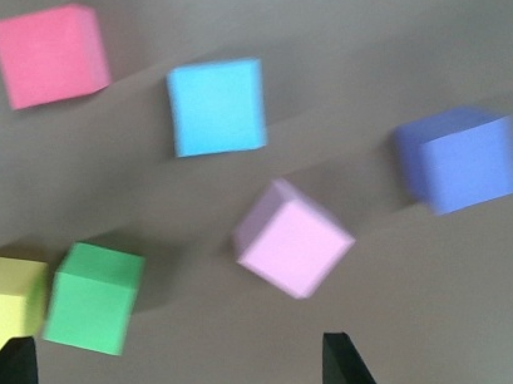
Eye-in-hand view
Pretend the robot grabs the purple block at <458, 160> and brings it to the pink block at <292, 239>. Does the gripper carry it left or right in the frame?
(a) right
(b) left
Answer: b
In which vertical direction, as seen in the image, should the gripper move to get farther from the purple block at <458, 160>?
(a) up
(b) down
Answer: b
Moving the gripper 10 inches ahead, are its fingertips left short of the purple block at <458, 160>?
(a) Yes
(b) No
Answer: b
